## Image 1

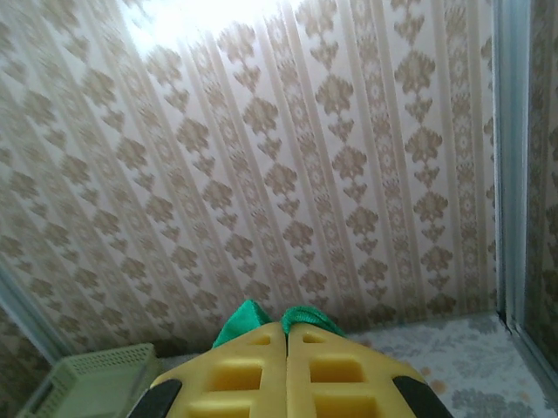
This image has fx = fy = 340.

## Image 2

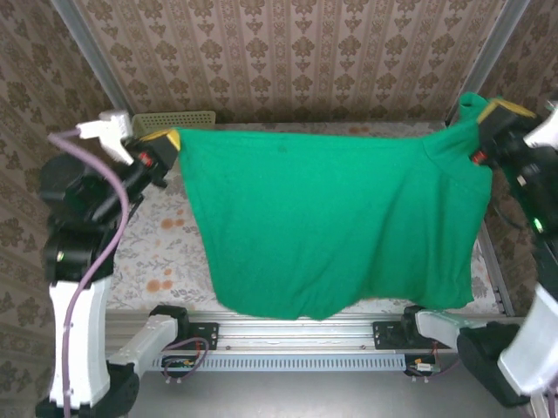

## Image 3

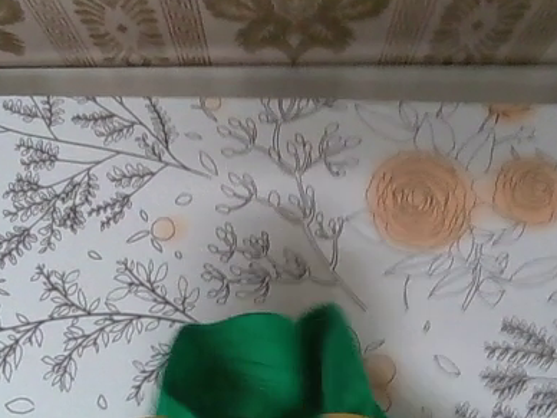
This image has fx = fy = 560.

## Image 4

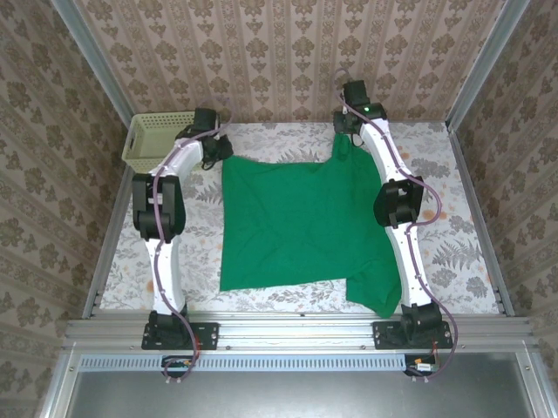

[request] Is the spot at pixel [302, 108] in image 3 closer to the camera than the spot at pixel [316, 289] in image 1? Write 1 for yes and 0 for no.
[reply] 1
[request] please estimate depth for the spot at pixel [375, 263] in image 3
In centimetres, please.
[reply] 20.9cm
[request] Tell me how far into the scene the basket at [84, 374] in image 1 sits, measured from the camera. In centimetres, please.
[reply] 96.0cm
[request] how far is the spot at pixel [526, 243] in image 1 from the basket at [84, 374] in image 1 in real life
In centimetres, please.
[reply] 116.2cm
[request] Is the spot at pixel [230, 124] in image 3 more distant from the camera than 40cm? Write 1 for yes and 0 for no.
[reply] 0
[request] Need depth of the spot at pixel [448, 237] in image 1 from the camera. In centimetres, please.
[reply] 72.6cm
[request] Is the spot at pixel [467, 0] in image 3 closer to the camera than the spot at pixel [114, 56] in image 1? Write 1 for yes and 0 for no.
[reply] 1
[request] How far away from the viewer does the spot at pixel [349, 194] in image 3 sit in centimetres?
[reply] 21.6cm
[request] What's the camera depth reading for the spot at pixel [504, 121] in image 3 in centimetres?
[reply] 22.4cm
